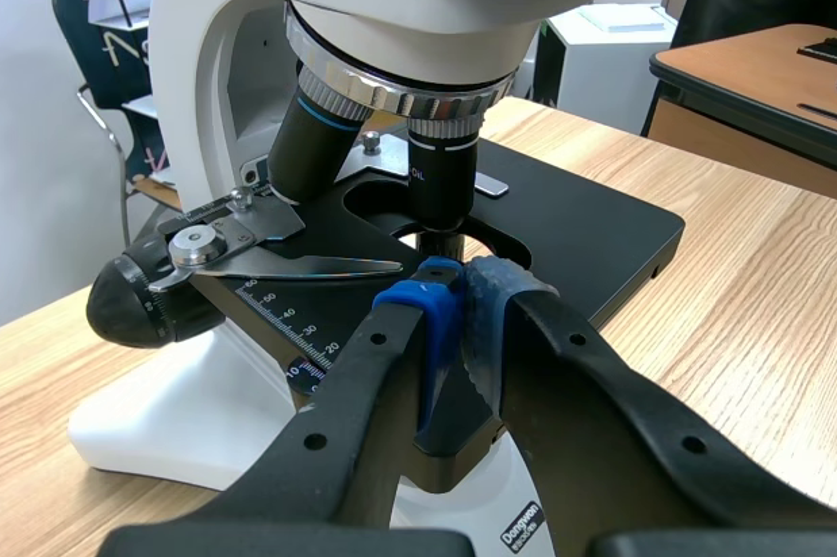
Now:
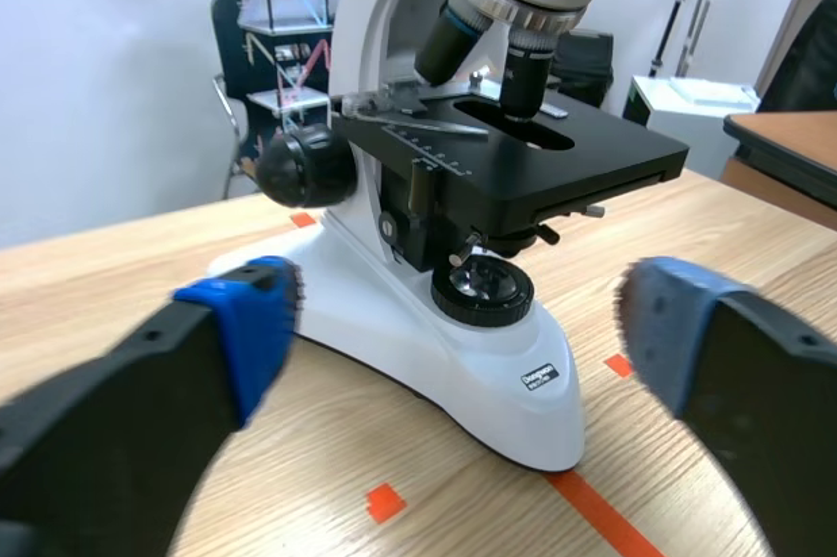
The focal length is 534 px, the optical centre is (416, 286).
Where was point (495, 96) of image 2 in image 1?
[403, 171]
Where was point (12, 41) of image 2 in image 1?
out of view
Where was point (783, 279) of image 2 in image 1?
[755, 261]
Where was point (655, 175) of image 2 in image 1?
[647, 278]
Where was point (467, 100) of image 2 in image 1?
[363, 183]
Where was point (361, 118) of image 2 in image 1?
[206, 273]
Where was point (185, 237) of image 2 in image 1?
[48, 351]
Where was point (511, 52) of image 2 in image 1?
[416, 143]
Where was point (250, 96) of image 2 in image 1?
[127, 105]
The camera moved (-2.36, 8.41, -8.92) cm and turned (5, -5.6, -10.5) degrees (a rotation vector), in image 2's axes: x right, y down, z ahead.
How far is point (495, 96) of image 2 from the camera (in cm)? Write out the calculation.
Same point in image 1: (403, 171)
Lens distortion: small
With the camera's turn undone = (403, 171) rotated by (-5, 5.6, 10.5) degrees = (472, 223)
Parallax in y = 223 - 96 = 127 px
Pixels from centre = 223 - 286 = -63 px
Depth = (focal length × move down - pixels from centre × move ahead) / parallax = (534 × 8.41 - (-63) × (-8.92)) / 127 = (4490.94 - 561.96) / 127 = 3928.98 / 127 = 30.9 cm
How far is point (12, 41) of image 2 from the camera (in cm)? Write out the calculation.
Same point in image 1: out of view, so can't triangulate
Estimated depth ≈ 108.3 cm
